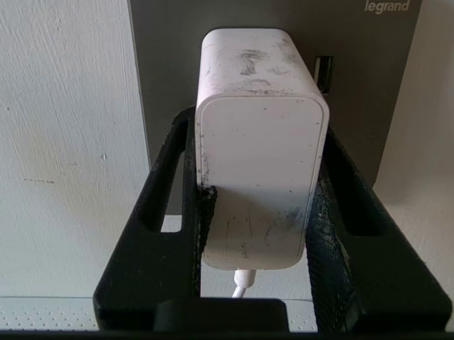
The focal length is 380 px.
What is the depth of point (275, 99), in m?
0.086
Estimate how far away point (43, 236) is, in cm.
18.7
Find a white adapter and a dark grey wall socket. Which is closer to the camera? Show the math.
White adapter: pixel (262, 109), depth ≈ 8.7 cm
Dark grey wall socket: pixel (347, 22), depth ≈ 12.1 cm
Compare the depths: 8.7 < 12.1
Closer to the camera: white adapter
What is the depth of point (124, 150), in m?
0.159
